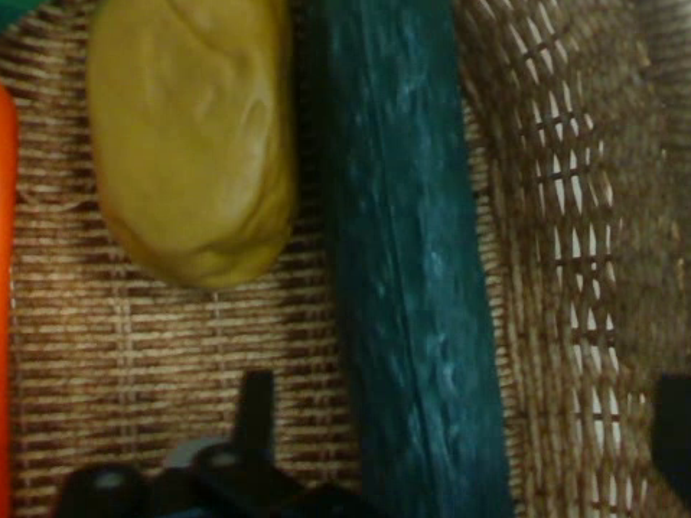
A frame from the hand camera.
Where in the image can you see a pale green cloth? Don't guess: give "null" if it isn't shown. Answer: null
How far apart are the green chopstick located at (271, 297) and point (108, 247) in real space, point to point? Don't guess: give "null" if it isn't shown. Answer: null
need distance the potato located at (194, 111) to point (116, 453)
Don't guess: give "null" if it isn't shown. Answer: ~11.0 cm
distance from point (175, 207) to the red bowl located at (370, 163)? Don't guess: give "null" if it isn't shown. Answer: null
